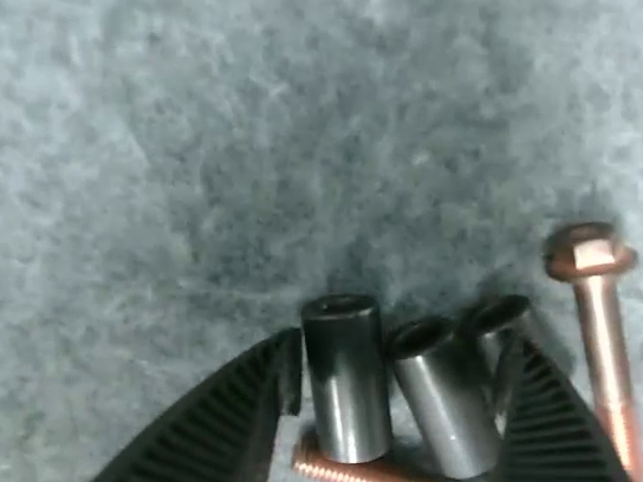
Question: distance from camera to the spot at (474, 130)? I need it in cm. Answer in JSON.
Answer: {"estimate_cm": 12.0}

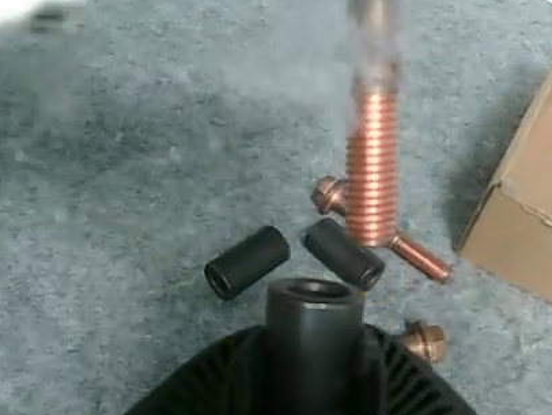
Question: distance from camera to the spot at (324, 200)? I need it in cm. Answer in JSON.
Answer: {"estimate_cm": 28.8}

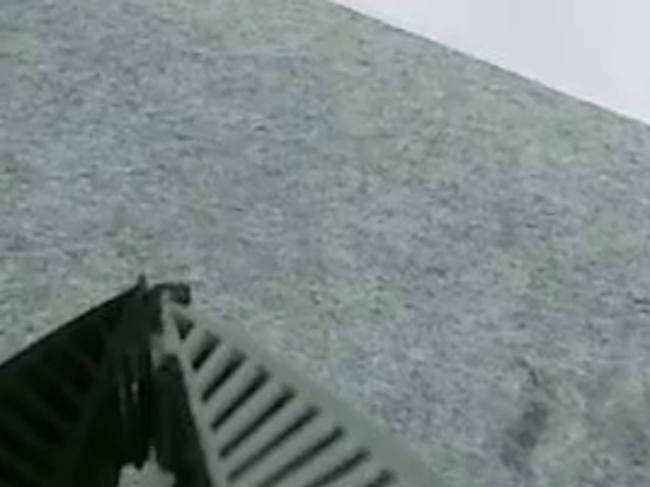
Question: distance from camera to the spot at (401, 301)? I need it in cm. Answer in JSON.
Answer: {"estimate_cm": 34.2}

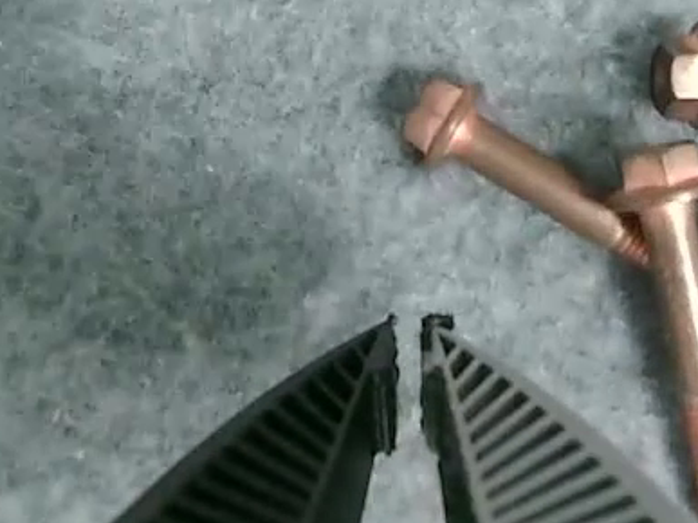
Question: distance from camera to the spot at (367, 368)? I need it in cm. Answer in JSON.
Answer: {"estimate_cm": 12.3}

